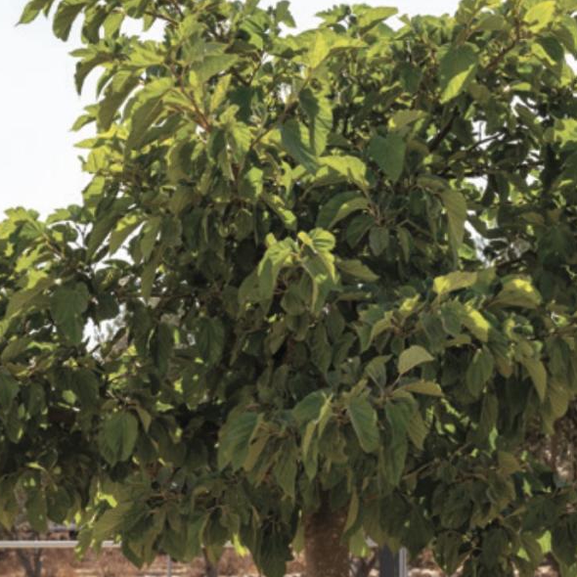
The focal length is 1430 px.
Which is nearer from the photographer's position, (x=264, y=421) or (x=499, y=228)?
(x=264, y=421)

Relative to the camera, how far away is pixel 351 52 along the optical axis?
17.1ft

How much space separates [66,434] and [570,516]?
6.32 feet

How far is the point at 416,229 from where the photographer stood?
4927mm

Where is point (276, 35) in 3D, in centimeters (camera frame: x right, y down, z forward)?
(-4, -91, 512)

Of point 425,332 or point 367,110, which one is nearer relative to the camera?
point 425,332

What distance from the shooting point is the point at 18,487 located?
5.60m

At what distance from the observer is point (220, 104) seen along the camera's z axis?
4.72 meters

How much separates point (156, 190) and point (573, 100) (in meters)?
1.56

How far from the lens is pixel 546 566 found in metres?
26.3

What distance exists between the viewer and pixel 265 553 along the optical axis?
207 inches

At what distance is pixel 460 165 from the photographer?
530cm

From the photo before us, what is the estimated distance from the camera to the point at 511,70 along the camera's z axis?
515cm

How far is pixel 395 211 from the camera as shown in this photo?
473 centimetres

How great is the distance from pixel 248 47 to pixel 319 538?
1.92 metres

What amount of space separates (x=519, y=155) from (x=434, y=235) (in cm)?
75

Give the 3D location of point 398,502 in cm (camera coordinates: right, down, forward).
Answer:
(39, 75, 502)

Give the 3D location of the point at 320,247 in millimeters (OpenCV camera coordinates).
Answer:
(96, -123, 4320)

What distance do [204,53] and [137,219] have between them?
82 cm

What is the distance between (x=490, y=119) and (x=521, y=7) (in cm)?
42
